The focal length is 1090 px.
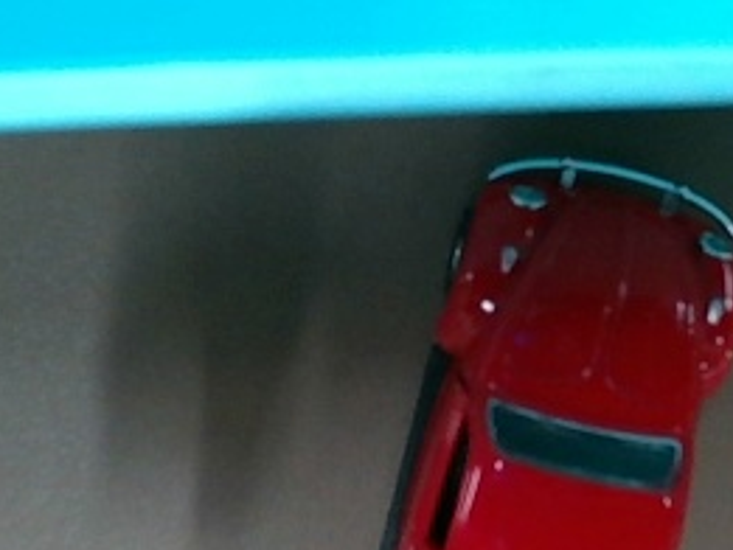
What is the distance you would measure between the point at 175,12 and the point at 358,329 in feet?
0.21

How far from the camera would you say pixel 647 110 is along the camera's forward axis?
0.19 m

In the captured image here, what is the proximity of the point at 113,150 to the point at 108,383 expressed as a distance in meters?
0.04

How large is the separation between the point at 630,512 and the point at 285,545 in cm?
7.0

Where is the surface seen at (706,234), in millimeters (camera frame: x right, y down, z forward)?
(57, -7, 176)

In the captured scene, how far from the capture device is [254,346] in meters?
0.20

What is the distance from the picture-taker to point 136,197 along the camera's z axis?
19.6 cm

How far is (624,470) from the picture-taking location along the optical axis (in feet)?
0.53

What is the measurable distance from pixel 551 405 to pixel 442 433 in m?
0.02

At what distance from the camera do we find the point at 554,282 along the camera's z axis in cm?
16.9

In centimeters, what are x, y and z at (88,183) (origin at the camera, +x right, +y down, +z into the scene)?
(-4.8, -1.6, 19.6)

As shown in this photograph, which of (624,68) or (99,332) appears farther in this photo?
(99,332)

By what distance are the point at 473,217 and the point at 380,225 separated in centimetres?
2.1

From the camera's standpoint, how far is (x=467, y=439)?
166 millimetres

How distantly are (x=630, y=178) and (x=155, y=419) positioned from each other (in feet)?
0.31

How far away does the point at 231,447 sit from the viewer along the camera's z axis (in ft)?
0.66

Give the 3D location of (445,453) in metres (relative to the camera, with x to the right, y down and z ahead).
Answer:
(0.012, 0.028, 0.168)

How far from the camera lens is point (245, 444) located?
200 millimetres

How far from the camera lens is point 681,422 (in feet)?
0.54
